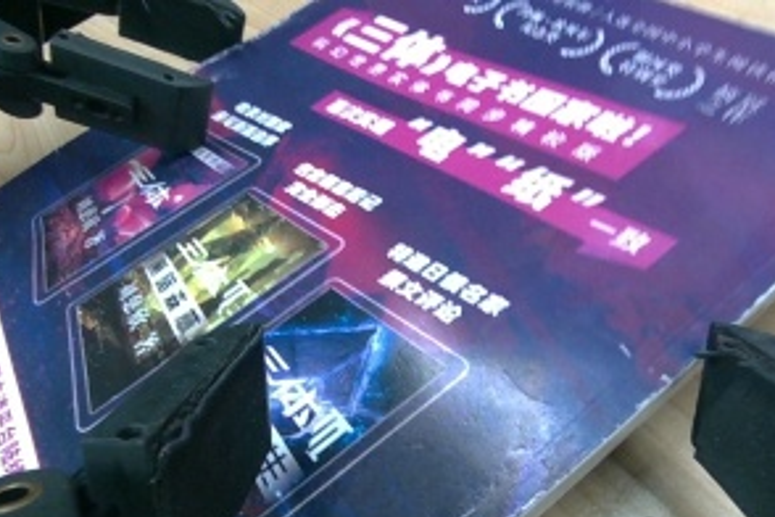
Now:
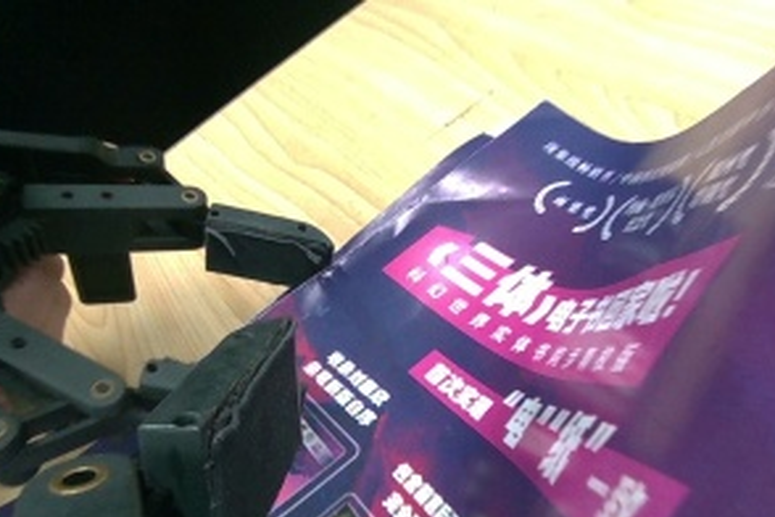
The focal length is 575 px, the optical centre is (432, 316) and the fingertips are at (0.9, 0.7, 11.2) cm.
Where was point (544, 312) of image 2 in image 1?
[441, 67]
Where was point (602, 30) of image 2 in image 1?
out of view
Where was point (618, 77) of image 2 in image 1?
out of view
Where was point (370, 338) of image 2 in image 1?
[275, 90]
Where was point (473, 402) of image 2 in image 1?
[373, 122]
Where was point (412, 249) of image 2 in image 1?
[318, 25]
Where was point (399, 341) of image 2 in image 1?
[302, 89]
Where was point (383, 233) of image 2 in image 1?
[291, 19]
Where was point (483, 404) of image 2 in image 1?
[385, 124]
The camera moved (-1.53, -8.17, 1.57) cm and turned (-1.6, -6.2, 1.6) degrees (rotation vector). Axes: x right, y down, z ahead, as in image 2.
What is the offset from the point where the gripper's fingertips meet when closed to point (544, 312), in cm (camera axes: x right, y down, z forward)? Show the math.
Match in image 1: (441, 67)
Lens distortion: small
Without the rotation = (441, 67) rotated by (1.6, 6.2, -1.6) degrees = (497, 45)
Disparity in y = 45 − 312 = -267 px
Pixels from centre = 45 − 316 = -271 px
Depth = (focal length × move down − pixels from centre × move ahead) / disparity = (575 × (-8.17) − (-271) × 1.57) / (-267) = (-4697.75 − (-425.47)) / (-267) = -4272.28 / (-267) = 16.0 cm
Right of the camera = (x − centre x) × depth / focal length = (544 − 432) × 16.0 / 575 = 3.1 cm
Down from the camera = (y − centre y) × depth / focal length = (312 − 316) × 16.0 / 575 = -0.1 cm
Offset = (right, down, depth) − fingertips = (3.1, -0.1, 16.0) − (0.9, 0.7, 11.2) = (2.2, -0.8, 4.8) cm
Between the fingers? no
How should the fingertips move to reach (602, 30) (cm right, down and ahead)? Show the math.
Match in image 1: out of view, so can't triangulate
Depth ≈ 26.5 cm
Right of the camera = (x − centre x) × depth / focal length = (602 − 432) × 26.5 / 575 = 7.8 cm
Down from the camera = (y − centre y) × depth / focal length = (30 − 316) × 26.5 / 575 = -13.2 cm
Offset = (right, down, depth) − fingertips = (7.8, -13.2, 26.5) − (0.9, 0.7, 11.2) = (6.9, -13.9, 15.3) cm
Between the fingers? no
